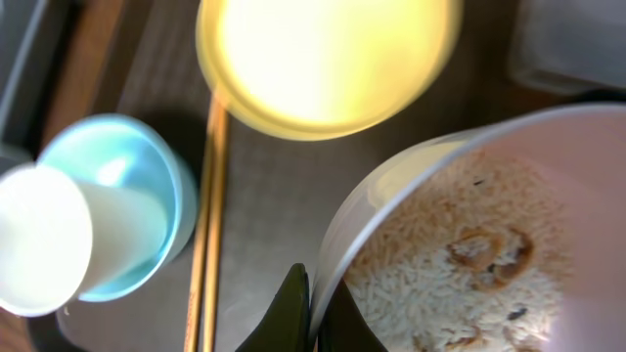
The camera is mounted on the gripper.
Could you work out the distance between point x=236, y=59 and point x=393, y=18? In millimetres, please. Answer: Estimated: 124 mm.
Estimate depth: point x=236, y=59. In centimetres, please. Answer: Its depth is about 24.8 cm.
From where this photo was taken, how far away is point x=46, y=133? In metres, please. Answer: Looks like 0.278 m.
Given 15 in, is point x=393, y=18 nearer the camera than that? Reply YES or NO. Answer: YES.
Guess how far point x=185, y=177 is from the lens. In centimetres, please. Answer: Estimated at 23.5 cm.
